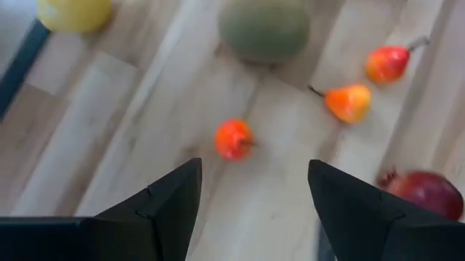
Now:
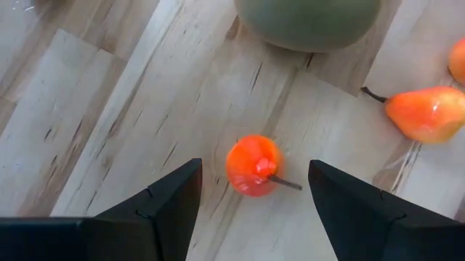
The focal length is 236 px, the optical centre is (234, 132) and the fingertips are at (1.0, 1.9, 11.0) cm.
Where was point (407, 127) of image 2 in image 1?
[339, 113]
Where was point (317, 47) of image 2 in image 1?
[273, 58]
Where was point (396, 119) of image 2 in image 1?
[332, 107]
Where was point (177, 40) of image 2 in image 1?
[180, 57]
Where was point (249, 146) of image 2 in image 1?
[230, 126]
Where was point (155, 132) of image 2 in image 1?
[166, 119]
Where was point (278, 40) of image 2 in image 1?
[247, 57]
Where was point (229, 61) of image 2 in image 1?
[216, 71]
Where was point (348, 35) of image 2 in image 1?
[292, 49]
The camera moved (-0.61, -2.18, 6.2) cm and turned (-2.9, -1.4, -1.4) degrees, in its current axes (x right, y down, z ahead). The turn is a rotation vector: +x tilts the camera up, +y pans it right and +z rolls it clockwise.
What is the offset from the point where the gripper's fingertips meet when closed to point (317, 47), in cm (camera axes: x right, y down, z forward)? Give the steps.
In image 1: (273, 58)
Lens distortion: small
Corrected for the turn = (273, 58) rotated by (2.9, 1.4, 1.4) degrees = (282, 45)
Parallax in x = 282 − 317 = -35 px
Pixels from centre = 282 − 234 = 48 px
Depth = (focal length × move right − pixels from centre × move ahead) / parallax = (236 × (-0.61) − 48 × 6.2) / (-35) = (-143.96 − 297.6) / (-35) = -441.56 / (-35) = 12.6 cm
Right of the camera = (x − centre x) × depth / focal length = (317 − 234) × 12.6 / 236 = 4.4 cm
Down from the camera = (y − centre y) × depth / focal length = (47 − 132) × 12.6 / 236 = -4.5 cm
From the fingertips = (right, down, depth) − fingertips = (4.4, -4.5, 12.6) − (1.0, 1.9, 11.0) = (3.4, -6.4, 1.6) cm
Between the fingers? no
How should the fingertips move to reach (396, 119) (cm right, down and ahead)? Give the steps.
In image 1: (332, 107)
Lens distortion: small
Corrected for the turn = (332, 107) rotated by (2.9, 1.4, 1.4) degrees = (340, 97)
Parallax in x = 340 − 396 = -56 px
Pixels from centre = 340 − 234 = 106 px
Depth = (focal length × move right − pixels from centre × move ahead) / parallax = (236 × (-0.61) − 106 × 6.2) / (-56) = (-143.96 − 657.2) / (-56) = -801.16 / (-56) = 14.3 cm
Right of the camera ≈ 10.0 cm
Down from the camera ≈ -0.8 cm
From the fingertips = (right, down, depth) − fingertips = (10.0, -0.8, 14.3) − (1.0, 1.9, 11.0) = (9.0, -2.7, 3.3) cm
Between the fingers? no
